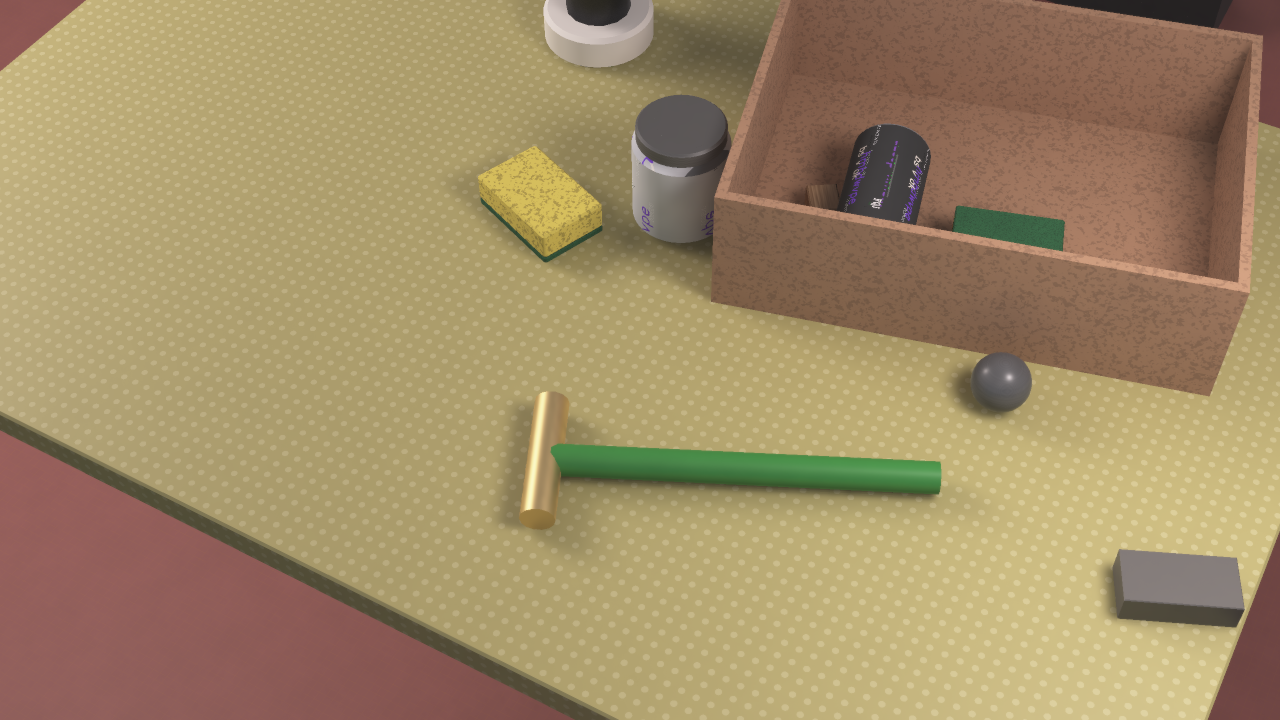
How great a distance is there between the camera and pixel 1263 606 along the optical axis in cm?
227.7

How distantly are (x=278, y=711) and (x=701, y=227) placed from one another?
3.517ft

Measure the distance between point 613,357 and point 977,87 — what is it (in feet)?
1.443

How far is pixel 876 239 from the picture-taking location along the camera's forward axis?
51.41 inches

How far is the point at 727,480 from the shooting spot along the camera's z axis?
1.275 m

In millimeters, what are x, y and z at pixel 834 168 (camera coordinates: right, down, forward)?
(171, -168, 1505)

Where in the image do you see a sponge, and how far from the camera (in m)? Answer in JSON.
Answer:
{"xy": [540, 203], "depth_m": 1.439}

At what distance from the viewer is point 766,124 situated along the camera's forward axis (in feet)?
4.825

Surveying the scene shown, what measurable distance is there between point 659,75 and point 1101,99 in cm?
39.8

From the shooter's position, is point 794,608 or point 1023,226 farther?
point 1023,226

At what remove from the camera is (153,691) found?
2212mm

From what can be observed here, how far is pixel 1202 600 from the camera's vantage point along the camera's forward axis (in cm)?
119.1

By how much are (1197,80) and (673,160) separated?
470 millimetres

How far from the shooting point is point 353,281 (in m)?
1.428

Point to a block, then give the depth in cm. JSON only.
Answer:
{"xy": [1178, 588], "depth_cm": 119.8}

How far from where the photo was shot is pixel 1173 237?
1.446 metres

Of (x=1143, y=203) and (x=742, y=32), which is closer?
(x=1143, y=203)

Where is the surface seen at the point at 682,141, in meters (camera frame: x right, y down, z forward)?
(0.034, -0.176, 1.383)

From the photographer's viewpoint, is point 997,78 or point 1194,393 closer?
point 1194,393
